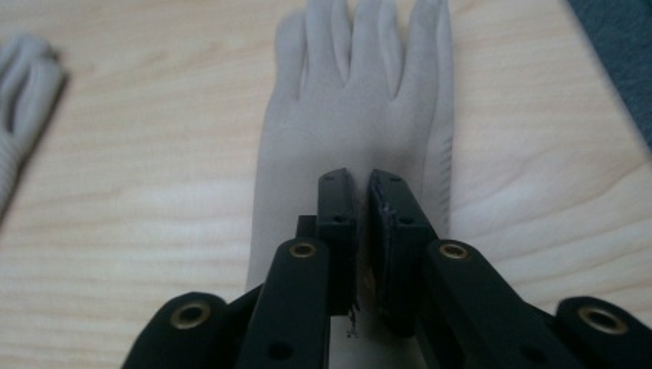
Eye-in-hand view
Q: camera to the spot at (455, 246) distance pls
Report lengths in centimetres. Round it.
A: 7 centimetres
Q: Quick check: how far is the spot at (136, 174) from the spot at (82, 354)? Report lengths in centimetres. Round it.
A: 8 centimetres
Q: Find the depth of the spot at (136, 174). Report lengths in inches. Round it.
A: 7 inches
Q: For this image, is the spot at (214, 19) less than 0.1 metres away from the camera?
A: No
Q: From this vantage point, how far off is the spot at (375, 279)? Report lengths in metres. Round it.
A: 0.08 metres
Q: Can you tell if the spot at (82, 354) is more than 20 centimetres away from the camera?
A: No
